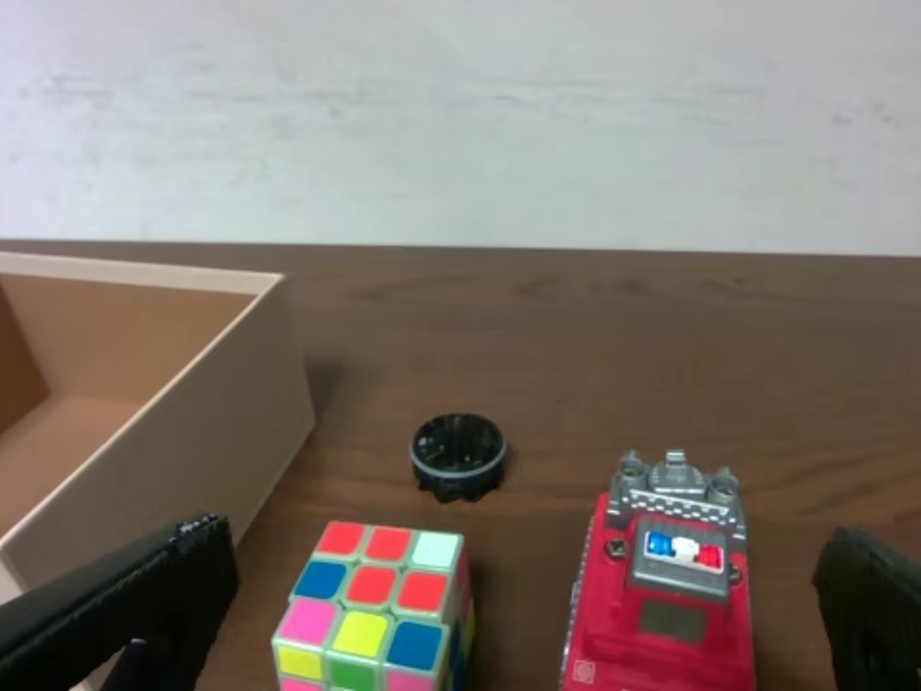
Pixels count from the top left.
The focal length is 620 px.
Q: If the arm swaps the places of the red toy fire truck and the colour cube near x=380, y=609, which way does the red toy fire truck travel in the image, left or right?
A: Left.
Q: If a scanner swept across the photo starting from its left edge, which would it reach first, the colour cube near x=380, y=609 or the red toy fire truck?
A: The colour cube.
